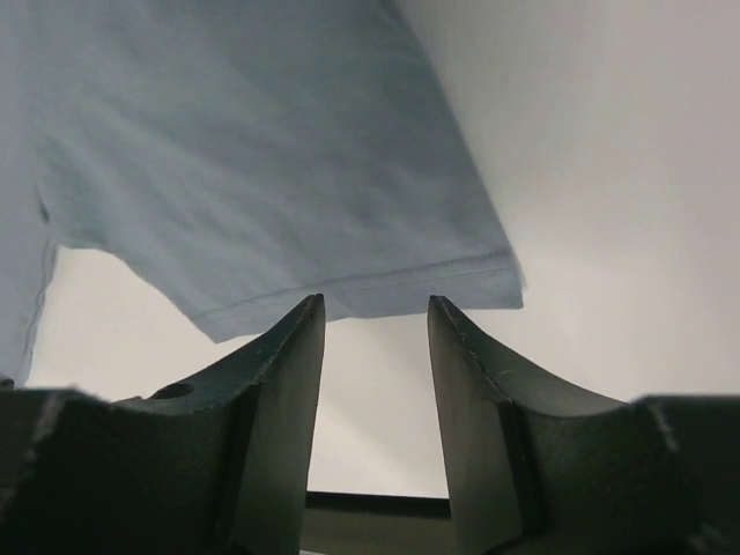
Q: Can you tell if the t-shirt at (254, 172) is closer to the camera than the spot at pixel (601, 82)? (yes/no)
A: no
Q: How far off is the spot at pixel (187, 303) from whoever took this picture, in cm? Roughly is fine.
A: I'd estimate 27 centimeters.
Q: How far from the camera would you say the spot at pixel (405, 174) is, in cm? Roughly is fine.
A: Approximately 16 centimeters.
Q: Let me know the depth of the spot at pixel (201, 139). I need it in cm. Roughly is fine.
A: Maybe 19 centimeters.
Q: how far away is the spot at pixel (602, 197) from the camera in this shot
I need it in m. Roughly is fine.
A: It's 0.15 meters away.
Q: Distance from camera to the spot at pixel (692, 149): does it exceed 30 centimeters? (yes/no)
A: no
